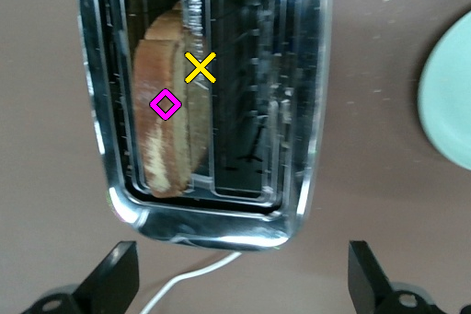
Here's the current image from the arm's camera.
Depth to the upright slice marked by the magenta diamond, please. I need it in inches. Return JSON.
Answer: {"estimate_in": 7.1}
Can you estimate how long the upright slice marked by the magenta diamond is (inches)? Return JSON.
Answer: {"estimate_in": 4.4}
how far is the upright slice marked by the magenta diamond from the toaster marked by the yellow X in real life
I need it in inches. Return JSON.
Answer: {"estimate_in": 1.8}
